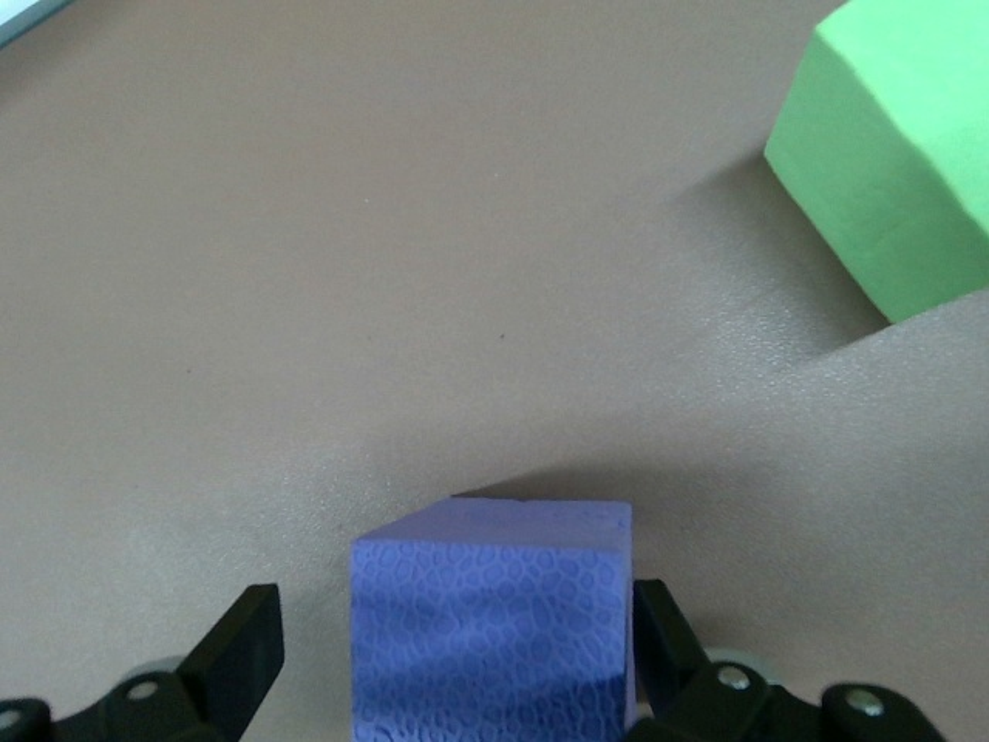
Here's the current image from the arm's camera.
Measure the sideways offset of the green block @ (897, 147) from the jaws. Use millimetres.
86 right
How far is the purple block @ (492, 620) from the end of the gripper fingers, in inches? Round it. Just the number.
2
